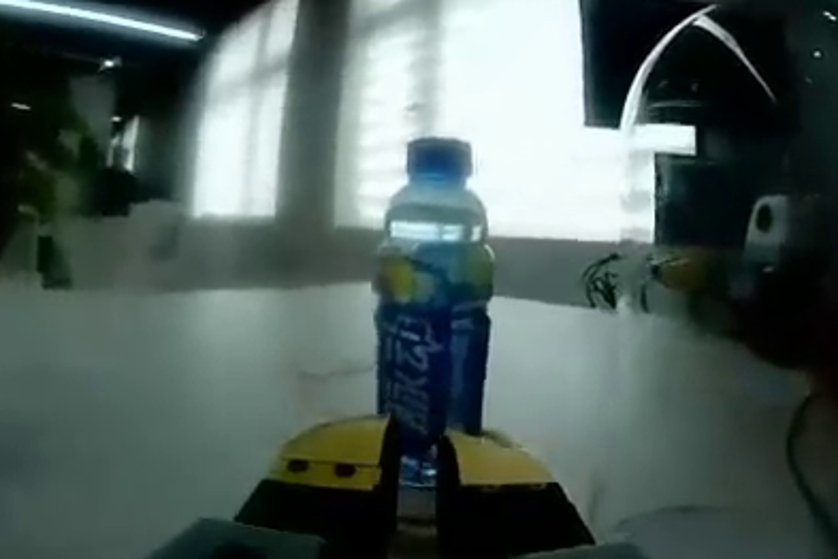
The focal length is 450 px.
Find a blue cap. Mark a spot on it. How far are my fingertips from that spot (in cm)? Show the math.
Where the fingertips would meet: pixel (409, 401), depth: about 12.4 cm
Blue cap: pixel (433, 156), depth: about 27.3 cm
Forward = object depth - fingertip depth = 27.3 - 12.4 = 14.9 cm
Right of the fingertips: about 1.2 cm
Down from the fingertips: about -9.4 cm
Straight-line distance = sqrt(forward^2 + right^2 + down^2) = sqrt(14.9^2 + 1.2^2 + (-9.4)^2) = 17.7 cm
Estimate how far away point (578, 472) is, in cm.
29.1
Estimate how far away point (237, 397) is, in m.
0.408
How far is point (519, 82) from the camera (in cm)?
178.8
